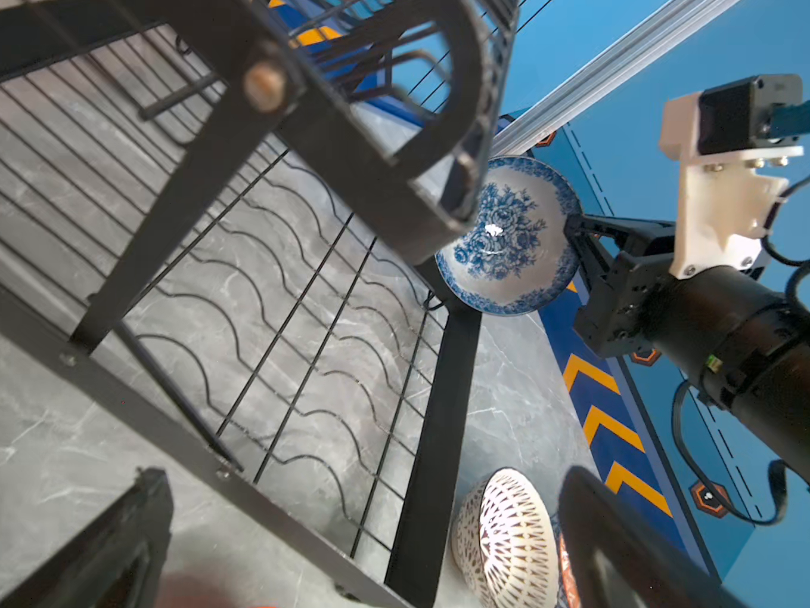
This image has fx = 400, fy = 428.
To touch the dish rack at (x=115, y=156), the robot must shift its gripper seven inches to the left, one inch up and ten inches forward.
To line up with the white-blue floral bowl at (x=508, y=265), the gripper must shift right.
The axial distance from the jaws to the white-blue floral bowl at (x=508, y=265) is ten inches.
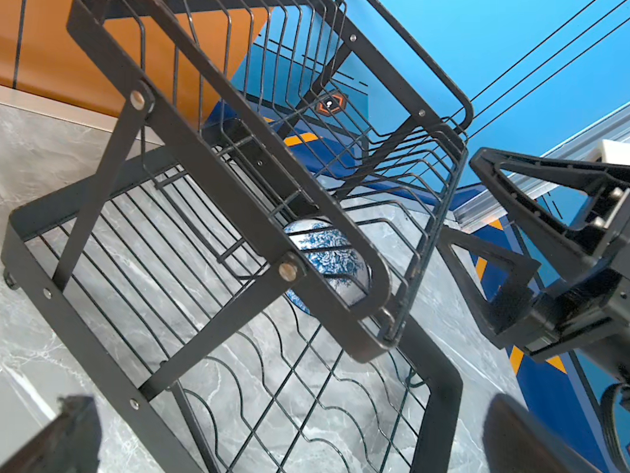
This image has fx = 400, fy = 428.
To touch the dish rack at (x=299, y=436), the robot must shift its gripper zero inches to the right, twelve inches down and seven inches forward.
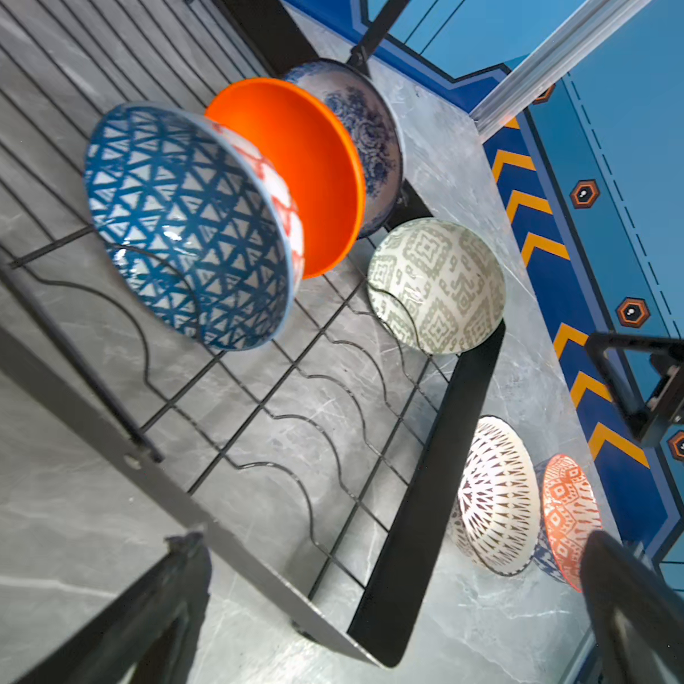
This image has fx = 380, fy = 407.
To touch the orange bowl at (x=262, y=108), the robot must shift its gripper three inches to the left, four inches up and eight inches forward.
